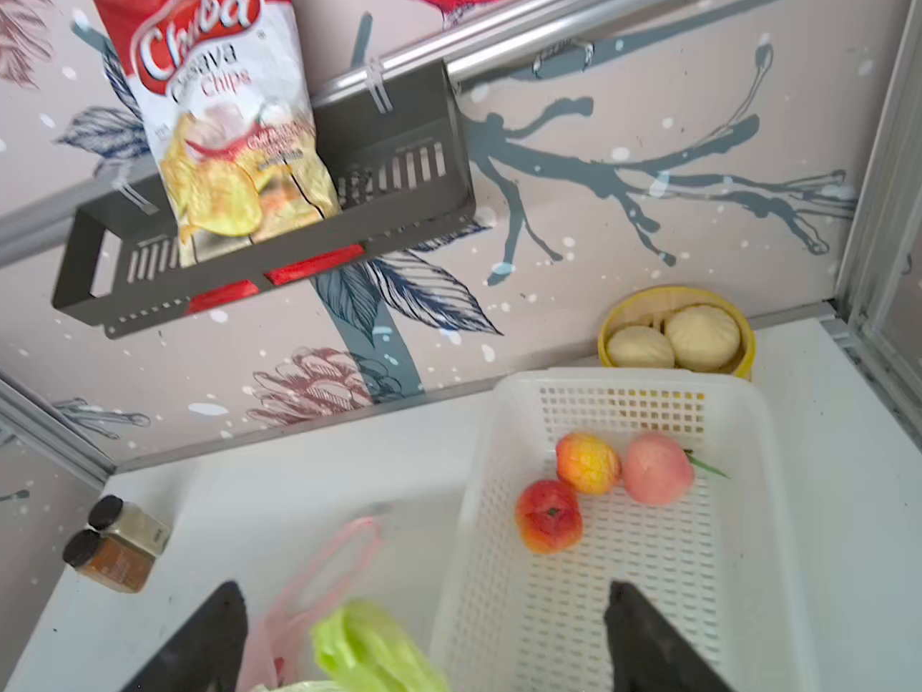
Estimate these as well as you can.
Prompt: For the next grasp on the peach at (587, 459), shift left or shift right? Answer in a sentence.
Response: Relative to the end effector, the peach at (587, 459) falls on the right.

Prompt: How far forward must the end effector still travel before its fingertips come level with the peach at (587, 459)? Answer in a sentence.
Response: Along where the gripper points, the separation between its tips and the peach at (587, 459) is 33.0 centimetres.

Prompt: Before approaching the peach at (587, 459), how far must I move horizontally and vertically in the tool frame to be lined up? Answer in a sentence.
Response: It's 17.0 centimetres right and 24.5 centimetres down in the gripper's frame.

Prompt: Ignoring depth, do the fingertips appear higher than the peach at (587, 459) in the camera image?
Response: No.

